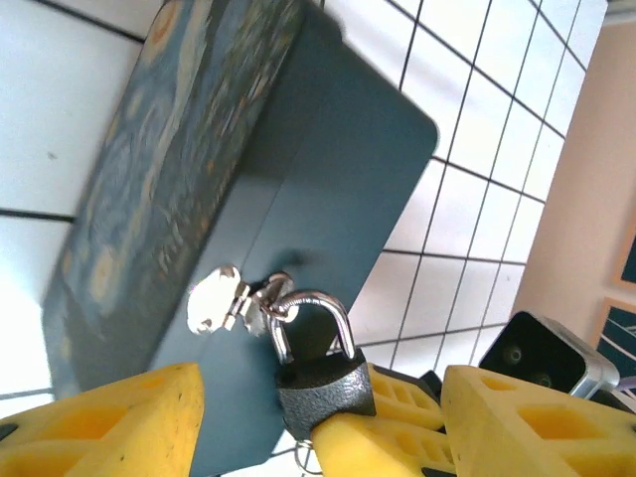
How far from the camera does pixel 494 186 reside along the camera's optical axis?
1.605 ft

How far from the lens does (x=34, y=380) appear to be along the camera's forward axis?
0.216m

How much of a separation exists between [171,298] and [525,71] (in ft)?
1.660

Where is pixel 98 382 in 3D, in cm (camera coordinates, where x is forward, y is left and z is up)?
(14.6, 8.1, -5.3)

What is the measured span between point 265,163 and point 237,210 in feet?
0.053

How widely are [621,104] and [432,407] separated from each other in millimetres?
656

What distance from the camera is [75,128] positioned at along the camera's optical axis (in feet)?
0.650

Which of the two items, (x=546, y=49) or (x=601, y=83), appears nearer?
(x=546, y=49)

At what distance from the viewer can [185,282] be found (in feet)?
0.381

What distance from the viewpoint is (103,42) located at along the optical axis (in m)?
0.196

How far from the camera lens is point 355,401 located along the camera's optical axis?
136 mm

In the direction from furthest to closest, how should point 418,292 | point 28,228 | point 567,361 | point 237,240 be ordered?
point 418,292 → point 28,228 → point 567,361 → point 237,240

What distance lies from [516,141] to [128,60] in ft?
1.501

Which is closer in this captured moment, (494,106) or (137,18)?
(137,18)

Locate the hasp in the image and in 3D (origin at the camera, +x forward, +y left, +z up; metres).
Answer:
(248, 298), at (0.127, 0.022, -0.019)

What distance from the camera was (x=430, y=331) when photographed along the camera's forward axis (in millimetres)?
480

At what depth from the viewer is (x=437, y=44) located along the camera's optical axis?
355mm

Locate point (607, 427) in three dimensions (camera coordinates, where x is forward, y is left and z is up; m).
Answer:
(0.063, -0.047, -0.030)
